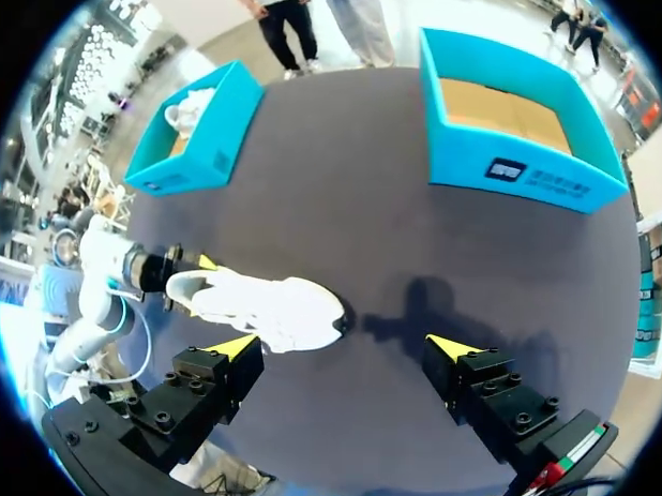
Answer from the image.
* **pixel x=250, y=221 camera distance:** 40.9 centimeters
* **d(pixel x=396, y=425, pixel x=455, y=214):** 35.1 centimeters
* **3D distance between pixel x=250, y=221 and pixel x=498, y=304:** 45.1 centimeters
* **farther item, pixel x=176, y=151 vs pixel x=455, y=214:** pixel x=176, y=151
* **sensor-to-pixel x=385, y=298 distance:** 31.5 centimeters
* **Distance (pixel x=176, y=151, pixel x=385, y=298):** 74.8 centimeters
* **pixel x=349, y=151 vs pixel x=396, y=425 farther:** pixel x=349, y=151
